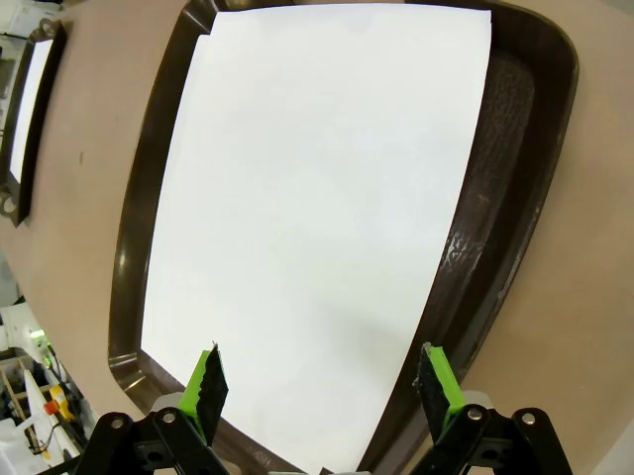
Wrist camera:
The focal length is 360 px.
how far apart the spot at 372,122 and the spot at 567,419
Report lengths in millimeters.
202
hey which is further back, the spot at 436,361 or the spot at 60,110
spot at 60,110
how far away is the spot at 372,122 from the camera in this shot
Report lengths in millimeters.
189
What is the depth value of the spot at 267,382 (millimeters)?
239
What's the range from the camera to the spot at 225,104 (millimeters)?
240
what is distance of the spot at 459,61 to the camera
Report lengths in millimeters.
159
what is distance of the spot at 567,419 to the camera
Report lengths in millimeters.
150
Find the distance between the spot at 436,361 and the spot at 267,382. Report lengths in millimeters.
156
